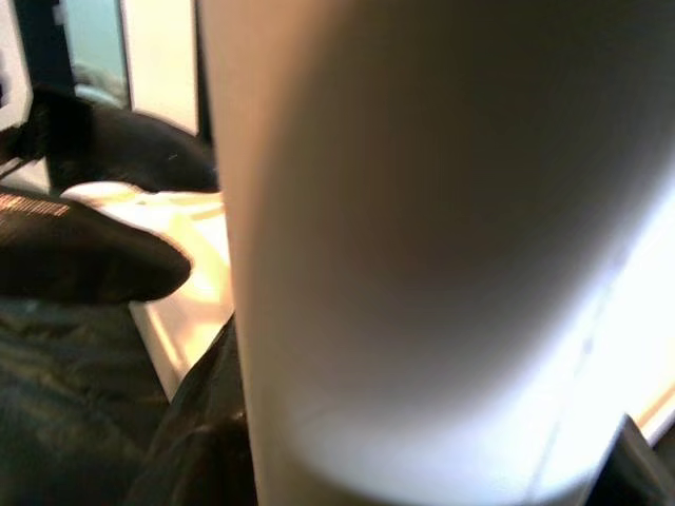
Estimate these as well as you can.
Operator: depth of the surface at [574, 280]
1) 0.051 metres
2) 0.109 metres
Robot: 1)
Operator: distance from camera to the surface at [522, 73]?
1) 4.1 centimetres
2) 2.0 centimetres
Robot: 1)
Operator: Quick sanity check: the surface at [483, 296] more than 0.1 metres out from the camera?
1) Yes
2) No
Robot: 2)
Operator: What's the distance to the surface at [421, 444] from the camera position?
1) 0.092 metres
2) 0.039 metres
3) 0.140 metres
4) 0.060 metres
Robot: 4)
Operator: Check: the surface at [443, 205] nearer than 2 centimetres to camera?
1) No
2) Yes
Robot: 1)
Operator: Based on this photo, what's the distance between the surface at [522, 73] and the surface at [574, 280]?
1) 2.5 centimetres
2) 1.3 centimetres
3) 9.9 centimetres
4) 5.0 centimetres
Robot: 1)
